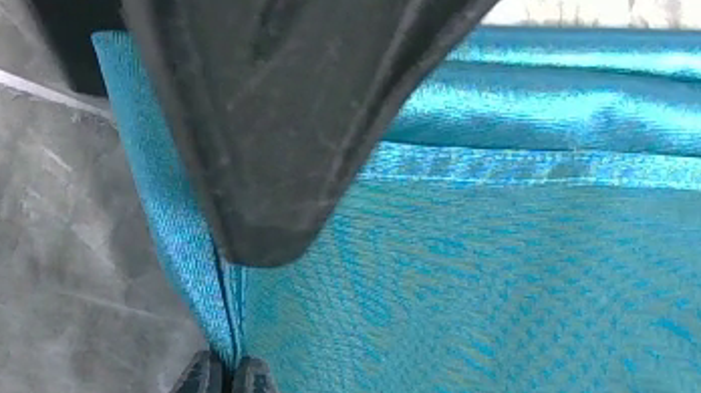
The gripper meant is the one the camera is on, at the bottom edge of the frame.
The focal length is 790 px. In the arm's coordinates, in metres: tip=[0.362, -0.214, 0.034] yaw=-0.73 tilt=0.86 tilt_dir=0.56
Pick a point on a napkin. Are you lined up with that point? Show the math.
Napkin: pixel (532, 319)
Spot straight below the gripper: (209, 358)
Offset right in the image ≈ 0.081 m
Offset up in the image ≈ 0.007 m
Image right, in the arm's axes = (cos(yaw), sin(yaw)) = (cos(-0.73), sin(-0.73)) = (0.745, -0.667)
Image up, in the arm's axes = (-sin(yaw), cos(yaw)) = (0.667, 0.745)
Move = offset right × image right + offset up × image up = 0.081 × (0.745, -0.667) + 0.007 × (0.667, 0.745) = (0.065, -0.049) m
New position = tip + move = (0.362, -0.214) + (0.065, -0.049) = (0.427, -0.263) m
Distance to move = √(0.065² + (-0.049)²) = 0.081 m
Lined up (within 0.02 m)? 0.081 ≥ 0.02, so no
